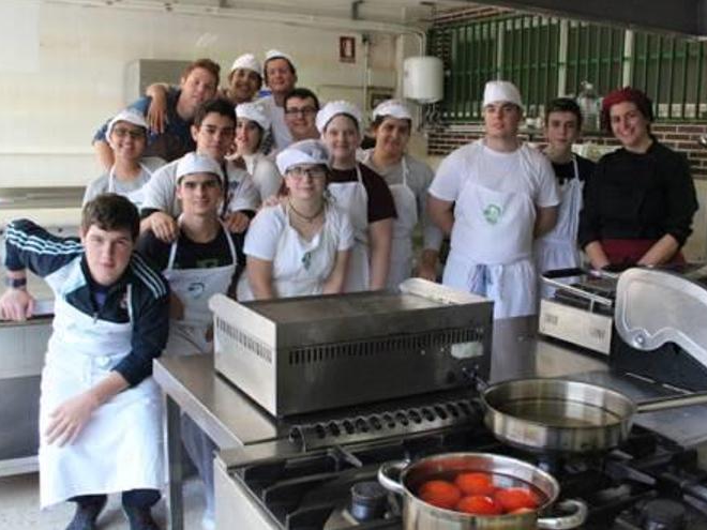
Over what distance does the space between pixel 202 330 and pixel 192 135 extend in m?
0.90

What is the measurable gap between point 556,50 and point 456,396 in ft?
15.8

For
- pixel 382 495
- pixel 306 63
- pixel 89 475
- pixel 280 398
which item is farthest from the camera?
pixel 306 63

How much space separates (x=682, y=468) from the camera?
1.16 metres

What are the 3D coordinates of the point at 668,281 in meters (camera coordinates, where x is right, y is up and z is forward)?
(0.60, -0.03, 1.52)

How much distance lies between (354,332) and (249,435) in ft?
0.80

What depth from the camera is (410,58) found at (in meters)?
6.93

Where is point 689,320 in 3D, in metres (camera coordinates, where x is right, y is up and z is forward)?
(0.62, -0.10, 1.48)

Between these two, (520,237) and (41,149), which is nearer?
(520,237)

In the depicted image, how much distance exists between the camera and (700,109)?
469 centimetres

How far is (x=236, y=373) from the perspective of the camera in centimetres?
152

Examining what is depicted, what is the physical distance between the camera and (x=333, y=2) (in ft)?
22.2

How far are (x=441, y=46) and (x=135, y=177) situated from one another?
475 cm

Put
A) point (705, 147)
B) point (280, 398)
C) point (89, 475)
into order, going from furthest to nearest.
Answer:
point (705, 147) → point (89, 475) → point (280, 398)

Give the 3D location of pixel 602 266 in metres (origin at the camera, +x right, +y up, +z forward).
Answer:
(0.82, 0.00, 2.65)

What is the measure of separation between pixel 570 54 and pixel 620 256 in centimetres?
332

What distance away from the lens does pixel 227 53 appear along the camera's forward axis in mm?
6572

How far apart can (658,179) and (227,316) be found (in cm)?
170

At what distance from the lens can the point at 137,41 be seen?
625cm

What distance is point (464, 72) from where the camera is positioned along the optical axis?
6.87m

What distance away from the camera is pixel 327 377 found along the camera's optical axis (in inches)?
54.4

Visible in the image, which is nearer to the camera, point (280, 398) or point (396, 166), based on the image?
point (280, 398)
